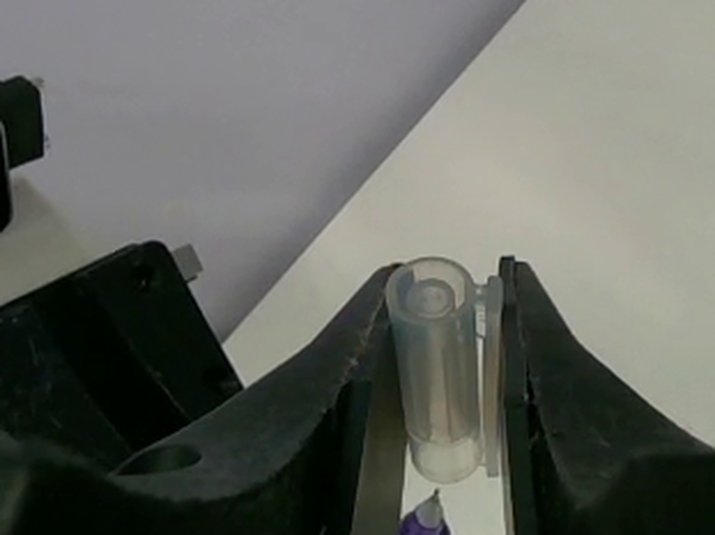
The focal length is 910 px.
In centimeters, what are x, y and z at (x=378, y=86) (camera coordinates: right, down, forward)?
(1.8, -15.6, 77.6)

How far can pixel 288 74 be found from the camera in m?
0.747

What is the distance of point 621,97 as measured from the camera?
60.1cm

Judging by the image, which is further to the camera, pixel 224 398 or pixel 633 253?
pixel 633 253

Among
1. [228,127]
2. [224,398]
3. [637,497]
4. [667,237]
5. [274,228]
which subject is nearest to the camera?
[637,497]

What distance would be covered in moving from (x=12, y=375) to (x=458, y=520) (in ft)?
0.661

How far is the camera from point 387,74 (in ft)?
2.540

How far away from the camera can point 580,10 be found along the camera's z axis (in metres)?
0.691

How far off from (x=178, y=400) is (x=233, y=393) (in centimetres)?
1.3

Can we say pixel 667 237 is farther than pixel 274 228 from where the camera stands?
No

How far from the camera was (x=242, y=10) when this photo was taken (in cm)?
71.2

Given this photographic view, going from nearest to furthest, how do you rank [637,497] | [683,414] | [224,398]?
[637,497] → [224,398] → [683,414]

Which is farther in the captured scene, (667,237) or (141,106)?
(141,106)

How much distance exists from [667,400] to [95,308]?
319 millimetres

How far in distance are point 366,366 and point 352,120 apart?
2.277 feet

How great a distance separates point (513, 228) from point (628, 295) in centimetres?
12.1

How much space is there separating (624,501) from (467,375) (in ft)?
0.214

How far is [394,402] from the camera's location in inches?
3.59

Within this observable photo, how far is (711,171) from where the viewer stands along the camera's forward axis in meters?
0.510

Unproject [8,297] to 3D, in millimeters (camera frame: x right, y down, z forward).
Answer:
(-84, 6, 235)

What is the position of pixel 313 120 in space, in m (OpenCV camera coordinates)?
(-0.036, -0.125, 0.772)

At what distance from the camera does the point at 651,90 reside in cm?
58.2

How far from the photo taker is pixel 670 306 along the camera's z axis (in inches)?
19.00
